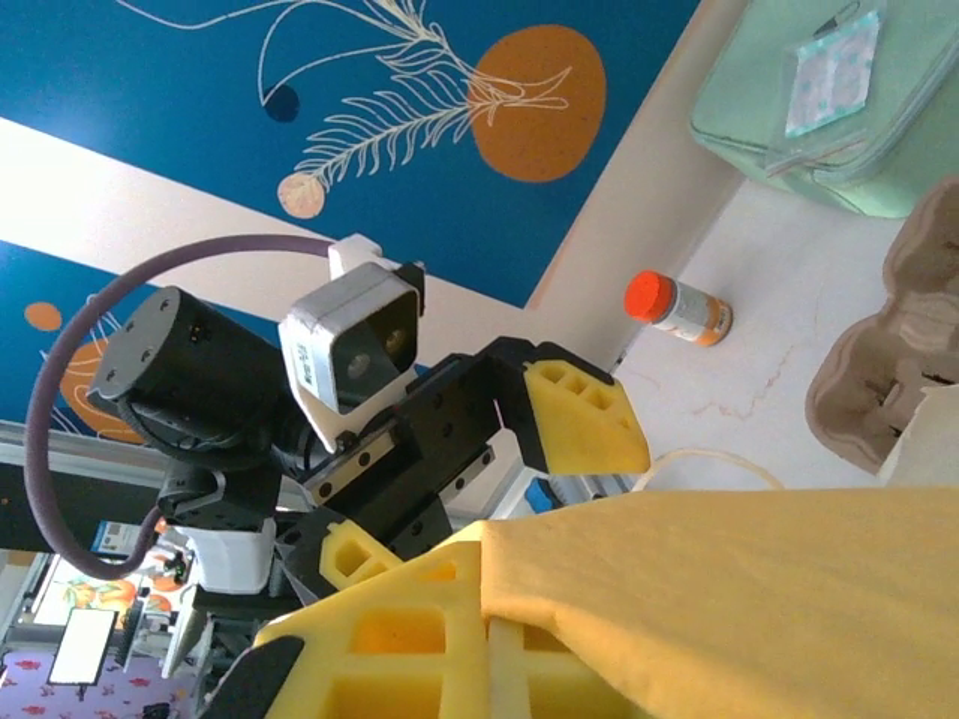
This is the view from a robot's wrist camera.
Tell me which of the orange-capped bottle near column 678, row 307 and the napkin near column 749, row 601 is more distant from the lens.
the orange-capped bottle
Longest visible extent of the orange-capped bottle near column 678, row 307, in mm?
119 millimeters
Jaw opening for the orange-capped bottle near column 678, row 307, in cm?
5.3 centimeters
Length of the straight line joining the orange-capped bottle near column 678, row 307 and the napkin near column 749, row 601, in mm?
563 millimeters
